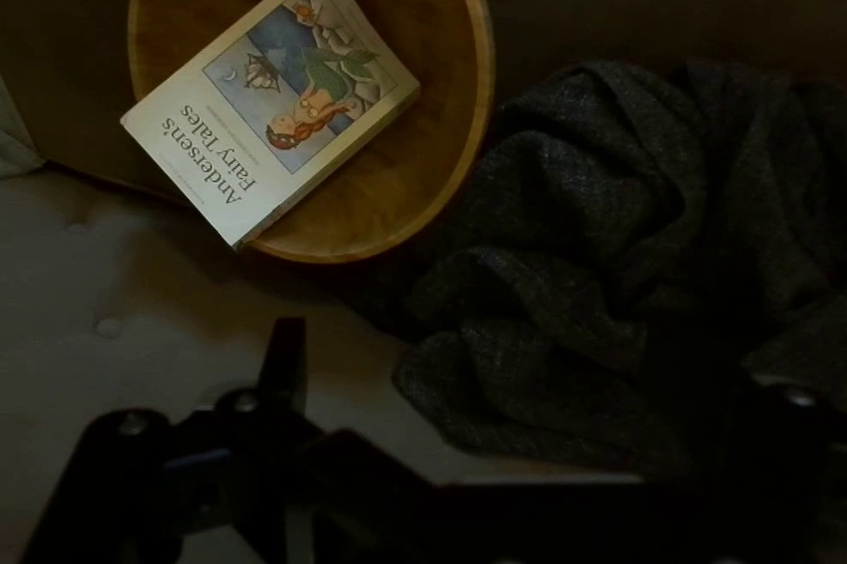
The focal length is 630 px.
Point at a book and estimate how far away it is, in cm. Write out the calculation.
Location: (298, 84)
Endpoints: (178, 185), (370, 25)
Span in pixels = √((370 - 178)² + (185 - 25)²) = 250 px
True span ≈ 18.7 cm
Depth = focal length × true span / span in pixels = 630 × 18.7 / 250 = 47.1 cm
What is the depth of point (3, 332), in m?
0.524
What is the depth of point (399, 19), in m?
0.472
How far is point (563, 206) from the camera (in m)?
0.441
